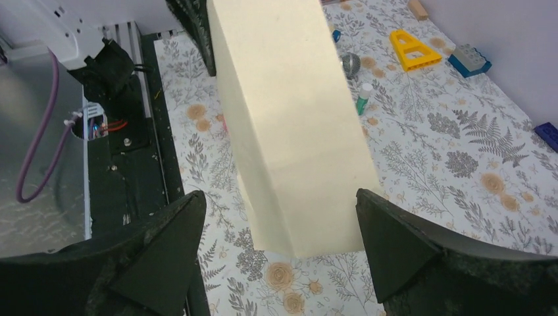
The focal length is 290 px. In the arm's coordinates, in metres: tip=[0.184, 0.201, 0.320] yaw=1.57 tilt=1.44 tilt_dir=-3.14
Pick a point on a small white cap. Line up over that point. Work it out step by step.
Small white cap: at (366, 88)
Where the gripper would land: (280, 217)
Gap right in the image: about 0.151 m
Gap up in the image: about 0.318 m
Image right, in the arm's axes = (cos(yaw), sin(yaw)) = (cos(1.57), sin(1.57)) = (0.001, 1.000)
Image up, in the arm's axes = (-sin(yaw), cos(yaw)) = (-1.000, 0.001)
Move = gap right * image right + gap up * image up = 0.151 * (0.001, 1.000) + 0.318 * (-1.000, 0.001) = (-0.318, 0.151) m
Goal = tip + move = (0.184, 0.201) + (-0.318, 0.151) = (-0.134, 0.352) m
Length of the move = sqrt((-0.318)^2 + 0.151^2) = 0.352 m
Lined up before moving (within 0.02 m)? 0.352 >= 0.02, so no
